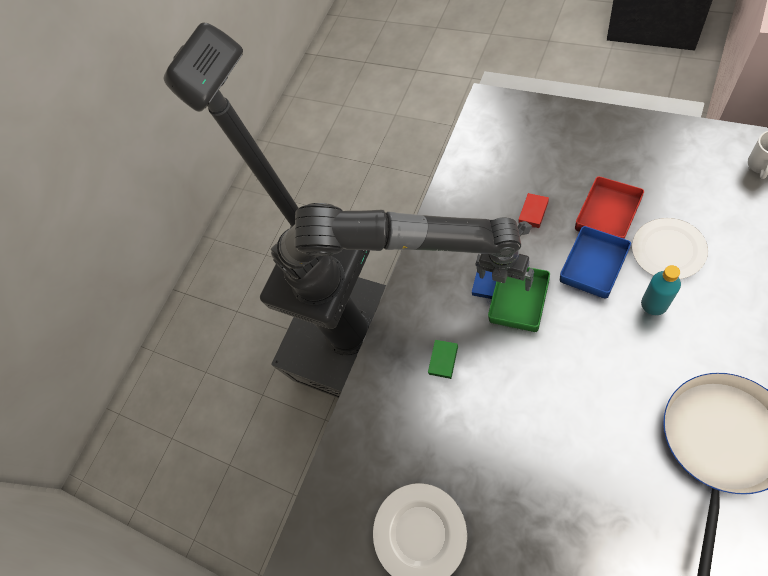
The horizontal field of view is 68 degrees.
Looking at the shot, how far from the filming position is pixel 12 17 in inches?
72.28

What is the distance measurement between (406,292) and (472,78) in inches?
73.38

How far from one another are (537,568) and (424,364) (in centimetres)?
53.5

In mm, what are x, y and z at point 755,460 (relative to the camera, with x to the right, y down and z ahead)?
(810, 376, 1238)

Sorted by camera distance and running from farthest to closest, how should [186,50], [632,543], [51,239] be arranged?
[51,239], [632,543], [186,50]

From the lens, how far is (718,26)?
2.815m

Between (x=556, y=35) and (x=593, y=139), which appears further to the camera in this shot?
(x=556, y=35)

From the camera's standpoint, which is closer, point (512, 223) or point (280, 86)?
point (512, 223)

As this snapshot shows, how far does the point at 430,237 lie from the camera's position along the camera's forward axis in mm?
1178

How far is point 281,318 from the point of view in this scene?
2.674m

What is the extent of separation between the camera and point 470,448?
54.39 inches

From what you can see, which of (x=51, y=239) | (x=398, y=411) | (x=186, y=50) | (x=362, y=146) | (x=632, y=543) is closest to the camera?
(x=186, y=50)

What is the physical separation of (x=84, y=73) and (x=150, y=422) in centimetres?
149.7

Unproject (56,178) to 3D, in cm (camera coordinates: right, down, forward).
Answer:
(-122.8, -41.1, 212.9)

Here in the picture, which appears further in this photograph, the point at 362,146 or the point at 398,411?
the point at 362,146

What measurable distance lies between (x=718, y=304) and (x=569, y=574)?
0.734 meters

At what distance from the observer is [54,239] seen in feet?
7.188

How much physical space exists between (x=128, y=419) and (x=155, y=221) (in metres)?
0.927

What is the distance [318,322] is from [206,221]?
1.506 meters

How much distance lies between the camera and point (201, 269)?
9.482 ft

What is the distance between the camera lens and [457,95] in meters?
2.993

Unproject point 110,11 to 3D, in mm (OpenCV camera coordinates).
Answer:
(-1034, -1045, 2146)

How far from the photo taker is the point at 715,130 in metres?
1.588
